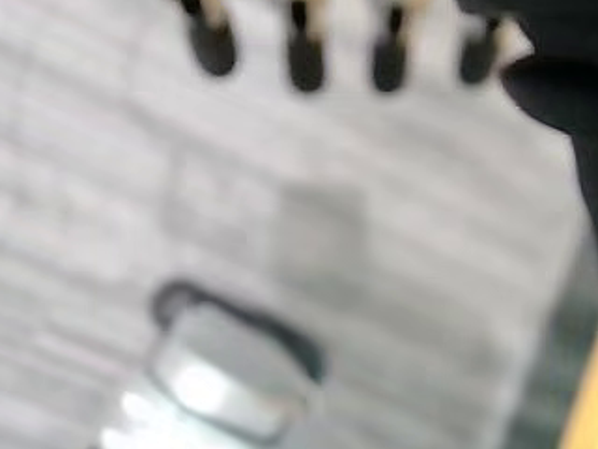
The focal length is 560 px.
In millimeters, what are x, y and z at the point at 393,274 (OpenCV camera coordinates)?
(104, 54, 617)

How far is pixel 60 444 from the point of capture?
0.54 m

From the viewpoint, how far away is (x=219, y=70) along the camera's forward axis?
18.3cm

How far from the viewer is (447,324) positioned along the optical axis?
24.56 inches

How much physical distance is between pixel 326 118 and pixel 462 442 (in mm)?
380

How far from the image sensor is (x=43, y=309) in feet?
1.78

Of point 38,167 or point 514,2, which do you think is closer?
point 514,2

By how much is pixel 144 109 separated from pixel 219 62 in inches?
16.54

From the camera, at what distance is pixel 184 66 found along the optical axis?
584mm

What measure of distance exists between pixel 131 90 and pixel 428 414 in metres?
0.46

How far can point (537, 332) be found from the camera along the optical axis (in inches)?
25.20

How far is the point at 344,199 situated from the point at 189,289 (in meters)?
0.19

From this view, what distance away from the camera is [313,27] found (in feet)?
0.54

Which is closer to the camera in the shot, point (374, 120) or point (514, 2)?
point (514, 2)

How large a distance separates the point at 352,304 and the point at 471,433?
7.59 inches

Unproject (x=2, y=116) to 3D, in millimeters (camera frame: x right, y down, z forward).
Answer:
(-277, -102, 541)

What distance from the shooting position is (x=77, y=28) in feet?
1.84

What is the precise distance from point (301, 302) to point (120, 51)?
0.31 metres

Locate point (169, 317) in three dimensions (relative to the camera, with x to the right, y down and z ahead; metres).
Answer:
(-0.126, 0.089, 0.563)

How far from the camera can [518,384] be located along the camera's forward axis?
63.2 centimetres

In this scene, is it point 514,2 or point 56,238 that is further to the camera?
point 56,238
